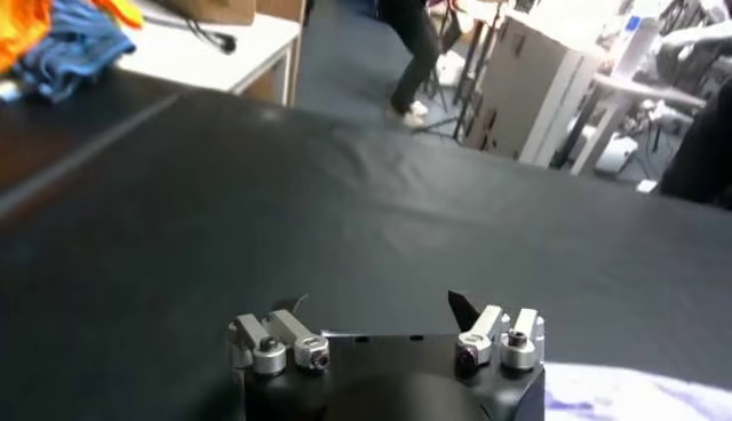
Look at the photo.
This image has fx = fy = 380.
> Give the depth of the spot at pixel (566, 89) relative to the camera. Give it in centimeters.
120.3 cm.
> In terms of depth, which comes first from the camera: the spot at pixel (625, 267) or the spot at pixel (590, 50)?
The spot at pixel (625, 267).
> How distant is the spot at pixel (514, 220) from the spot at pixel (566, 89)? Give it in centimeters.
105.5 cm.
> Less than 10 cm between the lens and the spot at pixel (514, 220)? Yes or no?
No.
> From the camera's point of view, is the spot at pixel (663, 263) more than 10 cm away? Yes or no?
Yes.
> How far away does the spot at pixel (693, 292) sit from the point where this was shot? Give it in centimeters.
32.8 cm.
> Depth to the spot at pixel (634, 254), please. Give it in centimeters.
35.5 cm.
